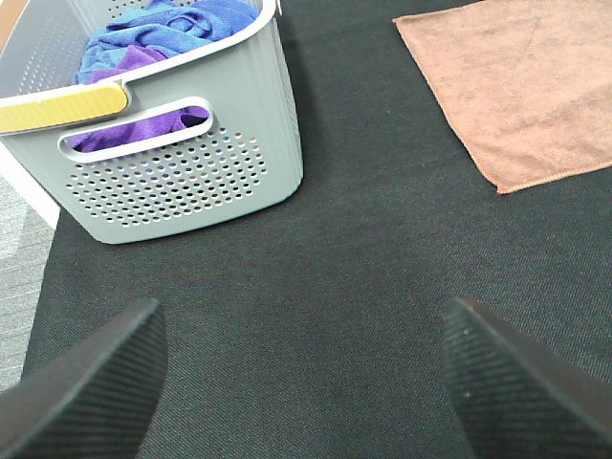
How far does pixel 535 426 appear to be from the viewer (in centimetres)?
7.9

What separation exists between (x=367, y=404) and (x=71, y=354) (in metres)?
0.289

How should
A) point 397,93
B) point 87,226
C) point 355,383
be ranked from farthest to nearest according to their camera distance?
point 397,93 → point 87,226 → point 355,383

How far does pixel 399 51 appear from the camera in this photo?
0.609 metres

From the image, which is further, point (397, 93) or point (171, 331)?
point (397, 93)

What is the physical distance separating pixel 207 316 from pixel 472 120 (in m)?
0.337

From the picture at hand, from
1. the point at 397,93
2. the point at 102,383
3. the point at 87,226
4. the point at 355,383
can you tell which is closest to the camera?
the point at 102,383

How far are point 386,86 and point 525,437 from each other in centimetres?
52.3

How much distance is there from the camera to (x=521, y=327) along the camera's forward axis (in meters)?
0.356

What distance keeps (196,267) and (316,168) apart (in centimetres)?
16.0

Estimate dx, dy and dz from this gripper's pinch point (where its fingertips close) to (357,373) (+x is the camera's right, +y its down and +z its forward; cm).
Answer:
(4.0, 9.2, 23.4)

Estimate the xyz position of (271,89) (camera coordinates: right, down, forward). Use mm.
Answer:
(-26, -94, 372)

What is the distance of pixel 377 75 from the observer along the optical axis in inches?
23.01

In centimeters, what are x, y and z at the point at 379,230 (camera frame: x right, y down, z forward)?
(6.9, 2.1, 43.5)

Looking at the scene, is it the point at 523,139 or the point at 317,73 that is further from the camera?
the point at 317,73

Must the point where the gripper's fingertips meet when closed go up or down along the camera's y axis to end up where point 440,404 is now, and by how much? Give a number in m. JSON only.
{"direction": "down", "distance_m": 0.105}

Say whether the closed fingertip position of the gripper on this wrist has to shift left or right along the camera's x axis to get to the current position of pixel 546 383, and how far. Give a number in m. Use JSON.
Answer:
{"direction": "right", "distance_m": 0.040}

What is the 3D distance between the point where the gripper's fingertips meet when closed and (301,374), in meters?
0.259

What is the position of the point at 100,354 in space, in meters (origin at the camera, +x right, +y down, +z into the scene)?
(-0.038, 0.027, 0.088)

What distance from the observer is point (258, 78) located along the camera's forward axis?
0.355 m

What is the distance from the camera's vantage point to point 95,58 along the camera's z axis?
0.531 meters

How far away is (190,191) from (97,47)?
9.72 inches

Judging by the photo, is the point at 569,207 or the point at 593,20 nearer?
the point at 569,207

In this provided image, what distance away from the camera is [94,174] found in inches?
15.10

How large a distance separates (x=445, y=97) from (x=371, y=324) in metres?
0.290

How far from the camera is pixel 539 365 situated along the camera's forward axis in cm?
8.6

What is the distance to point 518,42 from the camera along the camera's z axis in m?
0.576
